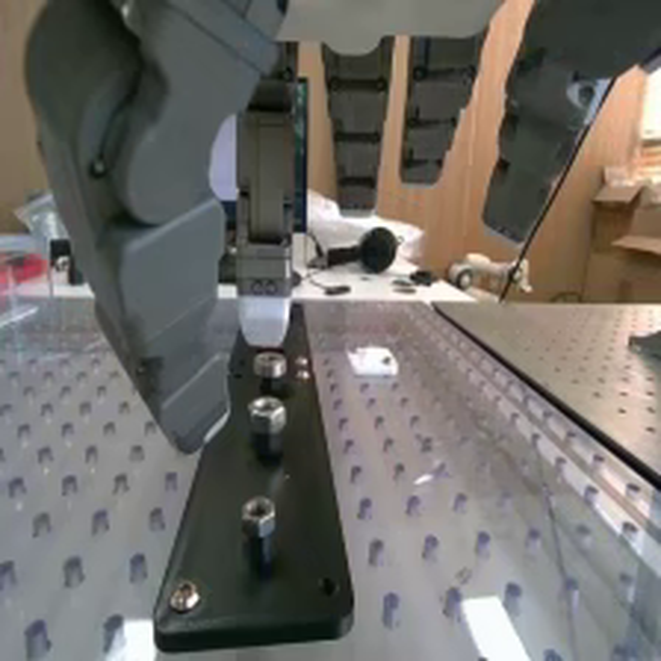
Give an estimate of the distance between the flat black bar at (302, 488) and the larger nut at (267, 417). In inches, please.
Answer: 1.4 in
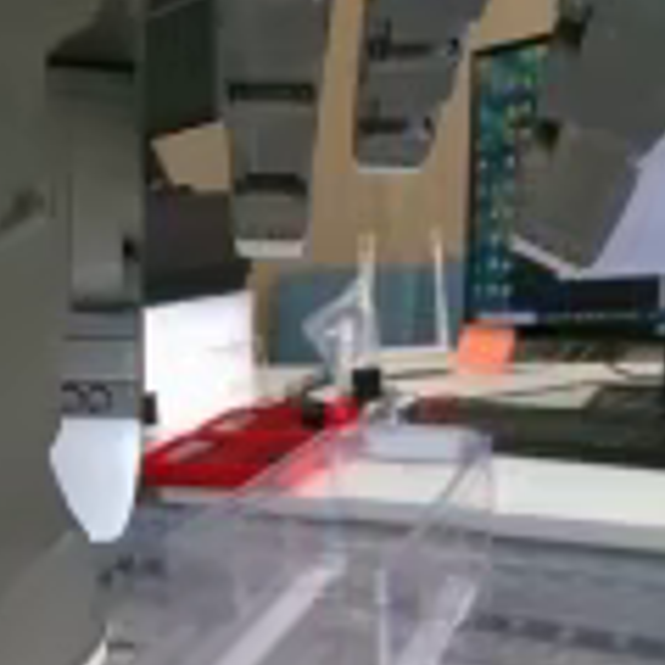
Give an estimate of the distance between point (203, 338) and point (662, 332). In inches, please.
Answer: 28.6 in
